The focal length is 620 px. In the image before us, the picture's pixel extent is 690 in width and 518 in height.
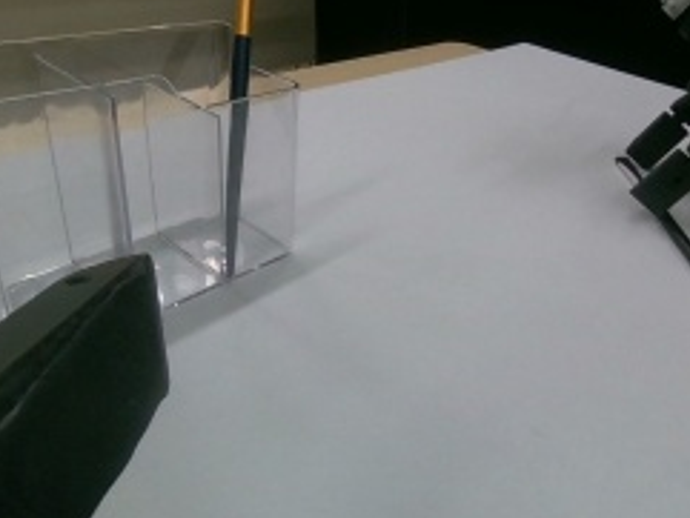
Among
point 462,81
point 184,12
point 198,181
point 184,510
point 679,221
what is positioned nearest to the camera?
point 184,510

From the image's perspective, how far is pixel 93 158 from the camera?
0.22 metres

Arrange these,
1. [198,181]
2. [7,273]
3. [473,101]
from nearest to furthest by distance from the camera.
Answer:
[7,273]
[198,181]
[473,101]

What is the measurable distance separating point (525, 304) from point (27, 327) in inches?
9.89

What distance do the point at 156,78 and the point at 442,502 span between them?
0.17 meters

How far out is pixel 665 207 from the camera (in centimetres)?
35.3

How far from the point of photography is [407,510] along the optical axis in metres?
0.20

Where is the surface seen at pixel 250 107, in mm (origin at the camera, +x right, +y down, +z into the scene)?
(-38, -61, 253)

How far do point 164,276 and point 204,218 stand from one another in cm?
2.8

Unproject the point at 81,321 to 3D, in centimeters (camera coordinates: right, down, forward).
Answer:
(-2.9, 0.7, 7.3)

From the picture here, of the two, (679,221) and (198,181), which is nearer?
(198,181)

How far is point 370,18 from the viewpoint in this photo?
5.095 feet

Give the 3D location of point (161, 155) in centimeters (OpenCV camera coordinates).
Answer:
(-6.7, -3.8, 23.5)

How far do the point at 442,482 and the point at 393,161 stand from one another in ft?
0.83

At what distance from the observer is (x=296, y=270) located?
0.30 meters

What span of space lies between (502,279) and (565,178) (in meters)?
0.14

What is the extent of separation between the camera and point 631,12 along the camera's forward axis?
44.61 inches

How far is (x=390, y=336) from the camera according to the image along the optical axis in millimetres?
267

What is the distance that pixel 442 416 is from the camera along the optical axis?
0.757 feet

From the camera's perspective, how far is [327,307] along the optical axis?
0.28 m

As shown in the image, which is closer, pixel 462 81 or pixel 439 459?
pixel 439 459

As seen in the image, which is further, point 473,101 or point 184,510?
point 473,101

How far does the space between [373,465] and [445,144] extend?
0.29 metres
